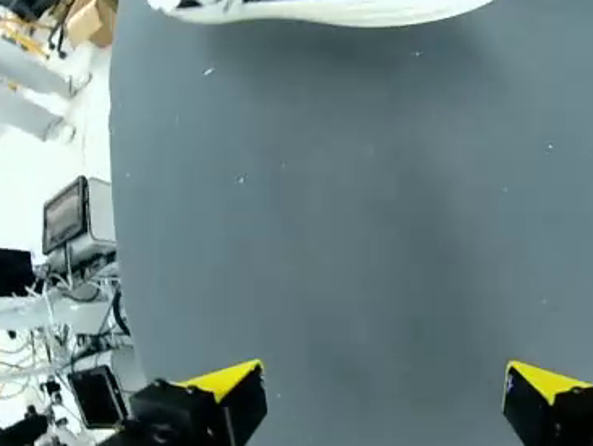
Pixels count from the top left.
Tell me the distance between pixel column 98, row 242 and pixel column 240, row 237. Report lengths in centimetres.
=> Around 90.0 centimetres.
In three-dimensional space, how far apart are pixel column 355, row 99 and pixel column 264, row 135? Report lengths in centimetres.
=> Around 8.3 centimetres.
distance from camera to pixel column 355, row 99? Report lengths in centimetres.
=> Around 27.1 centimetres.
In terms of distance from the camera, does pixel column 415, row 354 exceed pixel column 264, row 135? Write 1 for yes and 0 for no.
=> 0
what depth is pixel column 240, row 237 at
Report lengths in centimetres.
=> Around 28.0 centimetres.
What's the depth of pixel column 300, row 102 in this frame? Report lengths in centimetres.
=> Around 28.4 centimetres.
